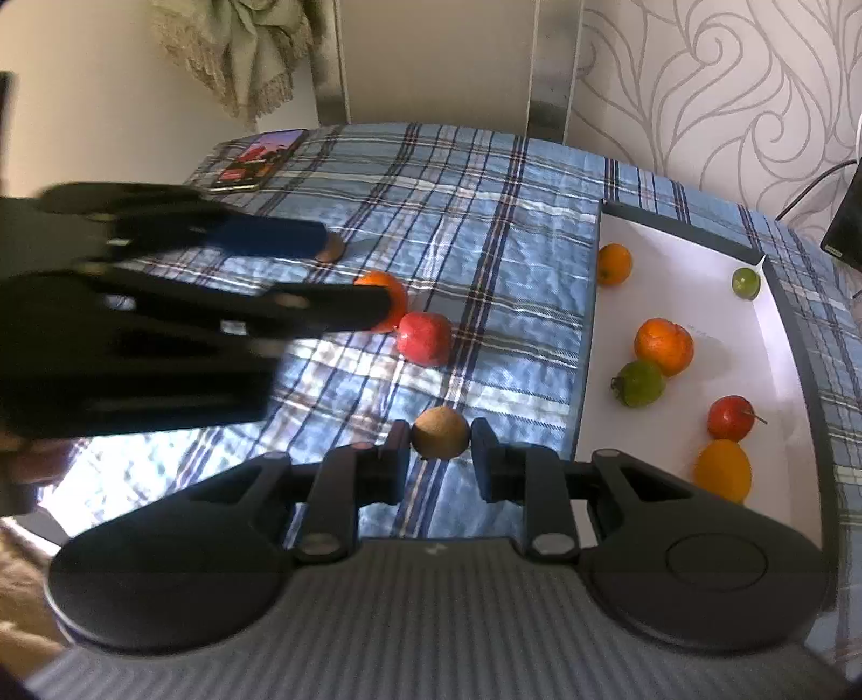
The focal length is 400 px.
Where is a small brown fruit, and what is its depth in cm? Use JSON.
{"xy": [440, 439], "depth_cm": 13.1}
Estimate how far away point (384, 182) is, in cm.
39.1
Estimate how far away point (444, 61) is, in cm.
45.9
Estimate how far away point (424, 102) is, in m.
0.514
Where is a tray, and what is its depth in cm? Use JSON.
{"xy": [690, 270], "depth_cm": 29.9}
